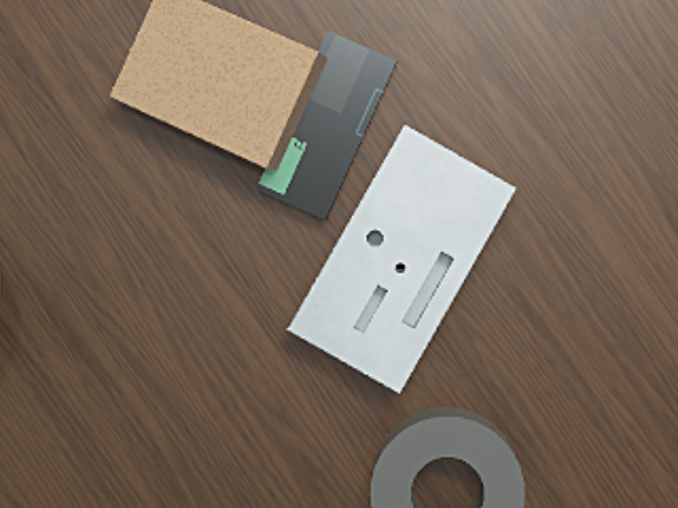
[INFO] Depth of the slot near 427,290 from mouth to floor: 0.9 centimetres
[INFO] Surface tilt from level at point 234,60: 8 deg
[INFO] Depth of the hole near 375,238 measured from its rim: 1.1 centimetres
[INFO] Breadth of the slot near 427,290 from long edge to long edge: 0.7 centimetres
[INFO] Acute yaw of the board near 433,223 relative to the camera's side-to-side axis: 60 deg
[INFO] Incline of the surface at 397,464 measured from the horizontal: 0 deg
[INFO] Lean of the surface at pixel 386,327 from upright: 89 deg
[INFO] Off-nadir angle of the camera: 6 deg
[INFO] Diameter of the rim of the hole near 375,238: 0.7 centimetres
